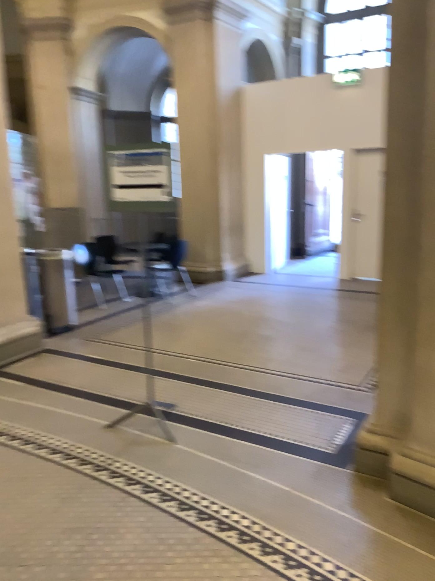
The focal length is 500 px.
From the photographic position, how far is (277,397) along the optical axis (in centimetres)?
370

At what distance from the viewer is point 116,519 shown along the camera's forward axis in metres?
2.41

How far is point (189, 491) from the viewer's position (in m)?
2.61

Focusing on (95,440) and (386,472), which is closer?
(386,472)

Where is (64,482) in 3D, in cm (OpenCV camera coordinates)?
(-82, 103, 272)

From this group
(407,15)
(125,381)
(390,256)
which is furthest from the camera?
(125,381)

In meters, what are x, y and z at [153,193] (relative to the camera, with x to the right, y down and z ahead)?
(-0.39, -0.59, 3.05)

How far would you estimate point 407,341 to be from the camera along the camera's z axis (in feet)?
8.43

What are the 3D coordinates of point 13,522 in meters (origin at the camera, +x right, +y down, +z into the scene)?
(-0.98, 1.11, 2.41)

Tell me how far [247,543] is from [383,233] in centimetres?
158

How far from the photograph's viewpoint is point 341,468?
2788 mm

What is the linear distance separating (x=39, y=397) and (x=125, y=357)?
97 centimetres

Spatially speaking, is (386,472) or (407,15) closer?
(407,15)

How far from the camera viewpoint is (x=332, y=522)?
7.67 feet

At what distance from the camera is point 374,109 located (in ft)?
8.01

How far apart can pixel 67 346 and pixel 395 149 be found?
3662 mm

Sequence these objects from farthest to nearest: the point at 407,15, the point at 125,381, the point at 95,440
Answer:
the point at 125,381 → the point at 95,440 → the point at 407,15

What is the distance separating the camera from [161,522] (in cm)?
238

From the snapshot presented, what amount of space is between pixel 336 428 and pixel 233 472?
82 cm

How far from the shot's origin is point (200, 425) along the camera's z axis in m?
3.30

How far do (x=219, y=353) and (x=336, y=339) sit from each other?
1154mm

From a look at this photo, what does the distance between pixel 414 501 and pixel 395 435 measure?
1.18 ft
